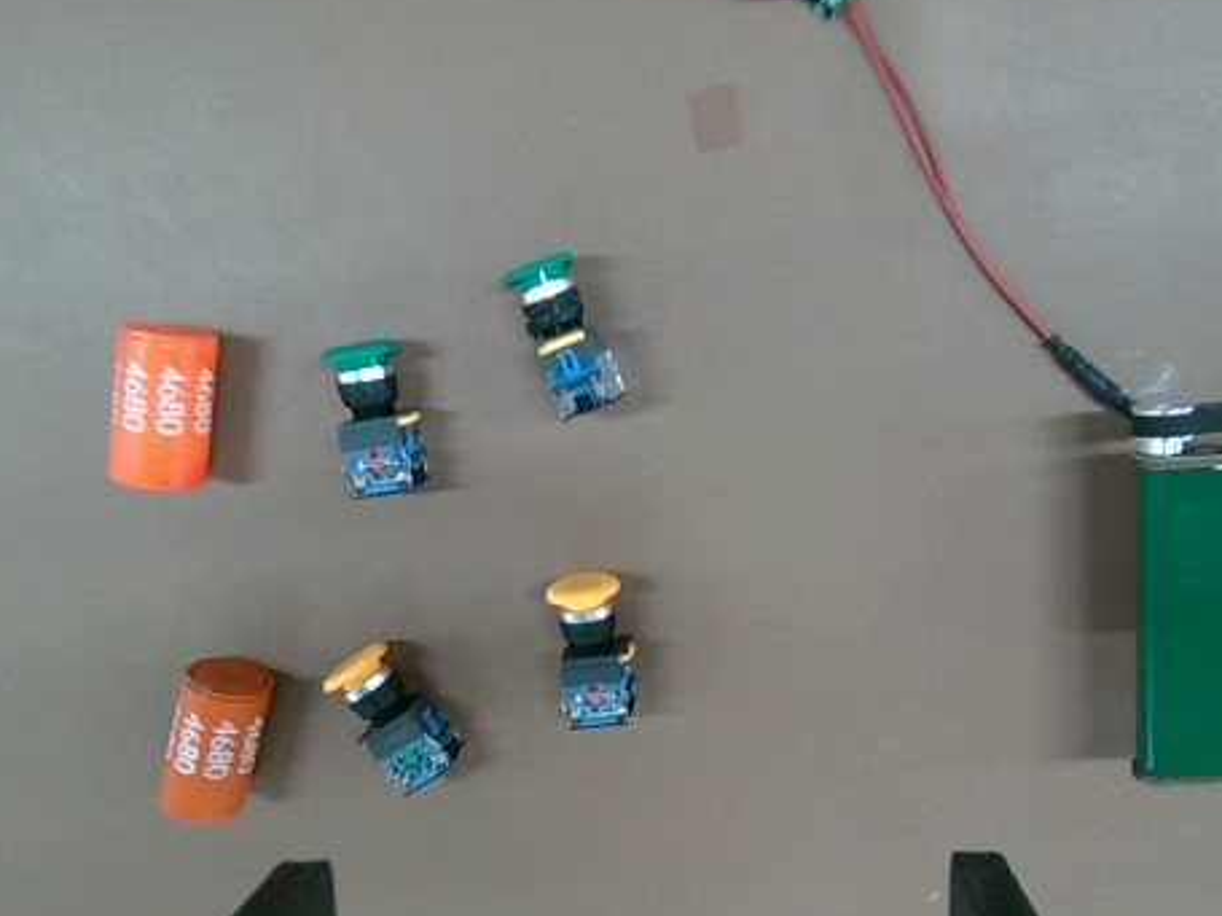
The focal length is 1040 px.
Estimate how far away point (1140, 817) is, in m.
0.567
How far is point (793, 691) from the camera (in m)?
0.568
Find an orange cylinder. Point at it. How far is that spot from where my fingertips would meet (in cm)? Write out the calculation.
Where the fingertips would meet: at (649, 880), depth: about 16.4 cm
Orange cylinder: at (165, 361), depth: about 51.5 cm
Ahead = object depth - fingertip depth = 51.5 - 16.4 = 35.1 cm
Right of the fingertips: about -26.3 cm
Down from the fingertips: about -12.5 cm
Straight-line distance = sqrt(ahead^2 + right^2 + down^2) = sqrt(35.1^2 + (-26.3)^2 + (-12.5)^2) = 45.6 cm
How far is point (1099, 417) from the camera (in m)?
0.529
